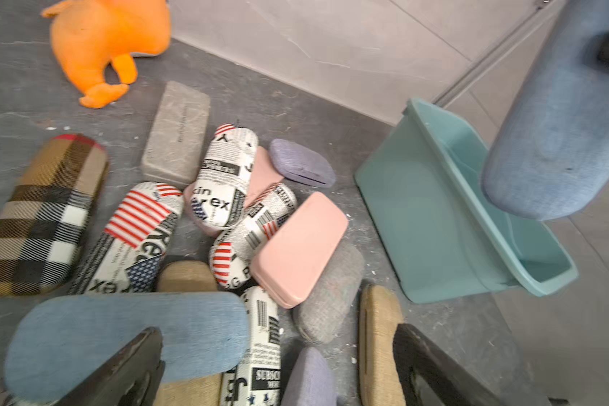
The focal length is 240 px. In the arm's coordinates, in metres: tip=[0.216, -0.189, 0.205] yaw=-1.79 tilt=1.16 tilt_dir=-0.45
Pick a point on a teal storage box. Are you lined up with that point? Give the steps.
Teal storage box: pixel (459, 247)
Going straight down, the gripper lands at: (203, 371)
Error right in the picture ≈ 0.315 m
Error up in the picture ≈ 0.141 m
Picture right, in the arm's axes = (cos(yaw), sin(yaw)) = (cos(-1.79), sin(-1.79)) = (-0.217, -0.976)
Picture up, in the arm's axes = (-sin(yaw), cos(yaw)) = (0.976, -0.217)
Move = error right × picture right + error up × picture up = 0.315 × (-0.217, -0.976) + 0.141 × (0.976, -0.217) = (0.069, -0.338) m
Target = tip + move = (0.216, -0.189) + (0.069, -0.338) = (0.285, -0.527) m
Distance to move = √(0.069² + (-0.338)²) = 0.345 m
Lined up (within 0.02 m)? 0.345 ≥ 0.02, so no
